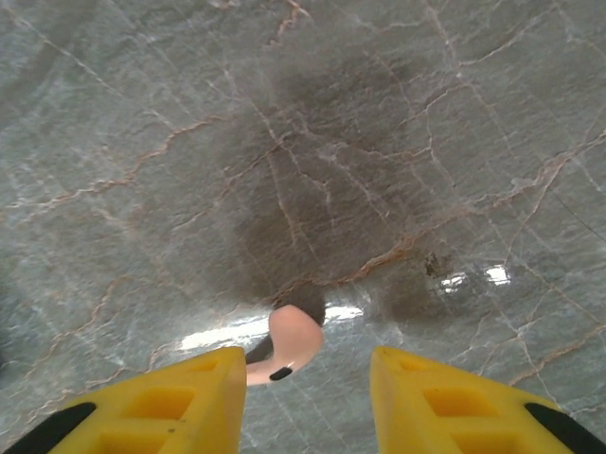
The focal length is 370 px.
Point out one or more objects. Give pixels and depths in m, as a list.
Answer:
- pale pink earbud (287, 342): 0.100 m
- grey tabletop (398, 132): 0.091 m

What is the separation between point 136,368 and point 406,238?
0.312 feet

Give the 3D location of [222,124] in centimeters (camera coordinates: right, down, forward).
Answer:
(-2.1, -2.5, 9.4)

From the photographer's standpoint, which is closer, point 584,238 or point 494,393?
point 494,393

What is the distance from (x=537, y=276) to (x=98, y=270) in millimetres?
124

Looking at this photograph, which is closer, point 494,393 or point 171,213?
point 494,393

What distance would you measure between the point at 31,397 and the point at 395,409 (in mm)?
129

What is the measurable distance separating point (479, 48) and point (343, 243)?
0.185 ft

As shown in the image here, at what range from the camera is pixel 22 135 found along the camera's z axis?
101 mm

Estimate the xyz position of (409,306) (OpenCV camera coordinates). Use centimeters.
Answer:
(2.9, 2.3, 10.4)

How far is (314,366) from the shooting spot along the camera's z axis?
112 mm

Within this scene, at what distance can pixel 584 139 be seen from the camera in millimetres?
87

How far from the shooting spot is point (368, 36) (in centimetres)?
8.5

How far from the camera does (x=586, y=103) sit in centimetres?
8.4

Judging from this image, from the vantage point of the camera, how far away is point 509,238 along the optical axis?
9.5 cm

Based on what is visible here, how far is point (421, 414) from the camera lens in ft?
0.20

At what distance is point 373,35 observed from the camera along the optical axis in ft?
0.28

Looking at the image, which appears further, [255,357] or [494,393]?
[255,357]
